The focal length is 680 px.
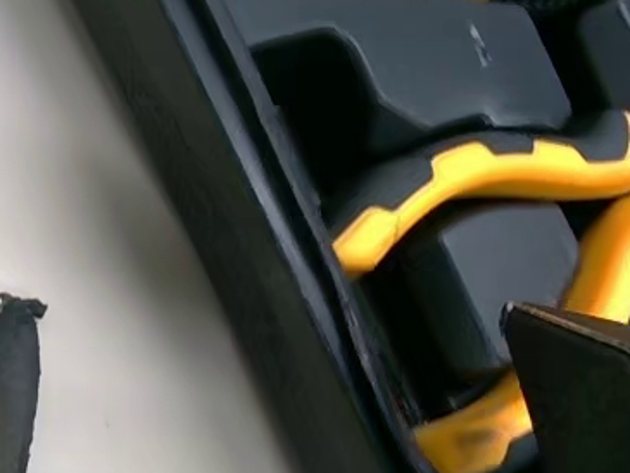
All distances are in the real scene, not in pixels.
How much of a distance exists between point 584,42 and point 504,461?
0.10 metres

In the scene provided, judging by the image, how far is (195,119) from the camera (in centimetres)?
9.4

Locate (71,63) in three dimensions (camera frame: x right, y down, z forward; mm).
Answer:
(-39, -27, 106)

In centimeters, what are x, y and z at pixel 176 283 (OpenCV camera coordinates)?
(-2.2, 0.8, 10.7)

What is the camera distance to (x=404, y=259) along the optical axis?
115mm

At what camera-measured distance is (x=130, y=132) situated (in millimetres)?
109

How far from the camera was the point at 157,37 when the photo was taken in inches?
3.67

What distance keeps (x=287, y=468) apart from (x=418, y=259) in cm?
4.1

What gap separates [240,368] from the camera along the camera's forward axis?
4.37 inches

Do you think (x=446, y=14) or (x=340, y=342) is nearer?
(x=340, y=342)

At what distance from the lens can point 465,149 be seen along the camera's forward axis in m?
0.12

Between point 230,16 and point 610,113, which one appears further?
point 610,113

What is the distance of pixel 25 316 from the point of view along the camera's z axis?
90mm

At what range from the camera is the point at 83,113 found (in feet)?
0.34

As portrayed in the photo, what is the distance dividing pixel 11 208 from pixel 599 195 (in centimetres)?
10.9

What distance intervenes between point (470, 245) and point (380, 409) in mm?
37

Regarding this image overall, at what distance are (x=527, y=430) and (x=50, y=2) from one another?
0.10m

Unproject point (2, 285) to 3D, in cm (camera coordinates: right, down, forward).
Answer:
(-4.4, 0.7, 9.2)

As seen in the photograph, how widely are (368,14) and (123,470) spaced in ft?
0.27

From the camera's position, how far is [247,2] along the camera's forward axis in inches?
3.96

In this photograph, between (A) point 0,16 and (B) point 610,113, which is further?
(B) point 610,113
